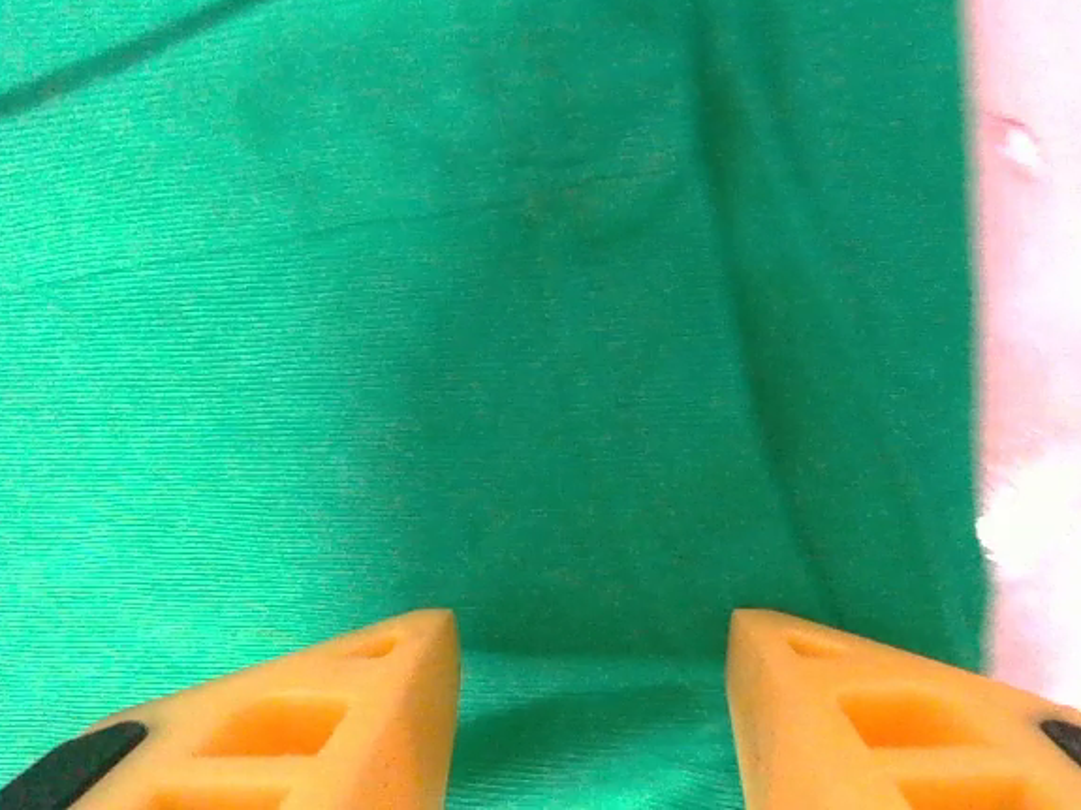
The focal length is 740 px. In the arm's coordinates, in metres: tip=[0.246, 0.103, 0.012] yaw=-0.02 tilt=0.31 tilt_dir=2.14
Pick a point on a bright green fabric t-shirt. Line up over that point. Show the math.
Bright green fabric t-shirt: pixel (495, 264)
Going straight down, the gripper lands at: (599, 627)
Gap right in the picture ≈ -0.012 m
Gap up in the picture ≈ 0.048 m
Picture right, in the arm's axes = (cos(yaw), sin(yaw)) = (cos(-0.02), sin(-0.02)) = (1.000, -0.020)
Picture up, in the arm's axes = (-sin(yaw), cos(yaw)) = (0.020, 1.000)
Move = gap right × picture right + gap up × picture up = -0.012 × (1.000, -0.020) + 0.048 × (0.020, 1.000) = (-0.011, 0.048) m
Goal = tip + move = (0.246, 0.103) + (-0.011, 0.048) = (0.235, 0.151) m
Length of the move = √((-0.011)² + 0.048²) = 0.049 m
Lined up to begin with (within 0.02 m)? 0.049 ≥ 0.02, so no
